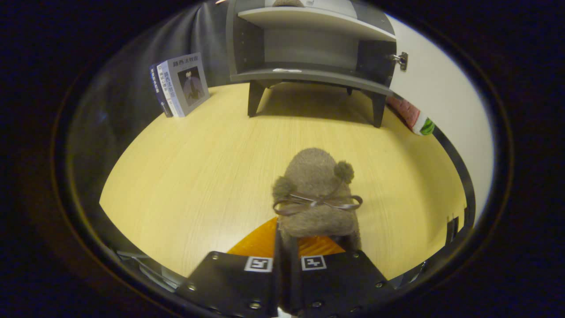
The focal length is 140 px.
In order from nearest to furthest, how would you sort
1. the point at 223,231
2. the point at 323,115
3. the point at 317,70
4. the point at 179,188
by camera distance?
1. the point at 223,231
2. the point at 179,188
3. the point at 317,70
4. the point at 323,115

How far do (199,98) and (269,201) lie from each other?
1.584ft

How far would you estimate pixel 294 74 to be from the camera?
0.229 meters

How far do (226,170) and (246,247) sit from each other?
175mm

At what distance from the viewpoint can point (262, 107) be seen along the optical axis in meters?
0.367

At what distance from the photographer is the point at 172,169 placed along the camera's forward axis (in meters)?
0.231

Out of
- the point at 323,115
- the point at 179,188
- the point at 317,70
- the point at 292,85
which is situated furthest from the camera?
the point at 292,85

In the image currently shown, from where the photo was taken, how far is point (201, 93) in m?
0.403

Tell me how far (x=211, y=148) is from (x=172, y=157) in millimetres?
106

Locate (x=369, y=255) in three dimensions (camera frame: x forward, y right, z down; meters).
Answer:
(0.148, 0.125, 0.156)

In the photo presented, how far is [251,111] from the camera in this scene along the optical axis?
0.332 meters

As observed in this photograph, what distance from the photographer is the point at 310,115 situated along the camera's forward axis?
1.140ft

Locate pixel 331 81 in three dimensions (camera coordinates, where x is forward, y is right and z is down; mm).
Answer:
(233, 89, -191)

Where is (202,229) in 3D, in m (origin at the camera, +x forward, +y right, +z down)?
(0.168, -0.126, 0.110)

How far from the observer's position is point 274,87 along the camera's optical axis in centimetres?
47.1

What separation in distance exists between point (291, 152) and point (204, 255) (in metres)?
0.251

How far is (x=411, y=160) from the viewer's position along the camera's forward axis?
27.1 cm

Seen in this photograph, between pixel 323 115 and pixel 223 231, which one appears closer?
pixel 223 231

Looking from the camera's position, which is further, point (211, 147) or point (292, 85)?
point (292, 85)

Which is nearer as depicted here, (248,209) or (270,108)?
(248,209)

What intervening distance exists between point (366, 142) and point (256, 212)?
0.932 feet

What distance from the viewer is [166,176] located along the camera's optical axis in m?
0.220

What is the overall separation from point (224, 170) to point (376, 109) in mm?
398
